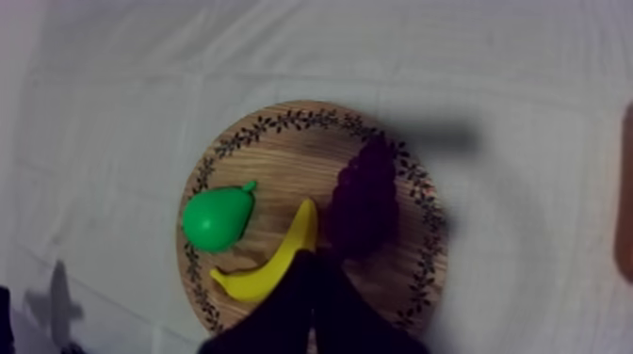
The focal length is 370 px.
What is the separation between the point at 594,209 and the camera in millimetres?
310

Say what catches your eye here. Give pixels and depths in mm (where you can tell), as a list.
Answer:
- grapes (363, 198): 327 mm
- board (282, 122): 394 mm
- banana (267, 274)
- pear (218, 217): 359 mm

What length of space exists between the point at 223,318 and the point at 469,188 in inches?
12.12

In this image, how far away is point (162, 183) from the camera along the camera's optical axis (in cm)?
44.0

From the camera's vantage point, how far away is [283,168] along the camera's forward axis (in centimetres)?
39.6

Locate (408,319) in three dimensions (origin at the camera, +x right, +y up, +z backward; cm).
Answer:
(8.1, -14.0, -33.9)

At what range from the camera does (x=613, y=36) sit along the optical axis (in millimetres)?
316

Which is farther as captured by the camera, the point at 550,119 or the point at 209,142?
the point at 209,142

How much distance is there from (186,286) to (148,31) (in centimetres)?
37.3

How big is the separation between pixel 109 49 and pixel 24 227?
0.383 meters

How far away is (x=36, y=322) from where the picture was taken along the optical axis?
49.5 cm

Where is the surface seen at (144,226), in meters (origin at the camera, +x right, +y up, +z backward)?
(-0.243, -0.064, -0.441)

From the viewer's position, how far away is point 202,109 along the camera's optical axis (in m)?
0.434

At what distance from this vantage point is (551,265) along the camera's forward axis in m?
0.317

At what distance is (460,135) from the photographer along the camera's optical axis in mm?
355

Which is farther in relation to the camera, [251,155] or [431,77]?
[251,155]

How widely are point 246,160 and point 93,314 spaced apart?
0.360 meters

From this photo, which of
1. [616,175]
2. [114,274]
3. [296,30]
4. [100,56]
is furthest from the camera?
[100,56]
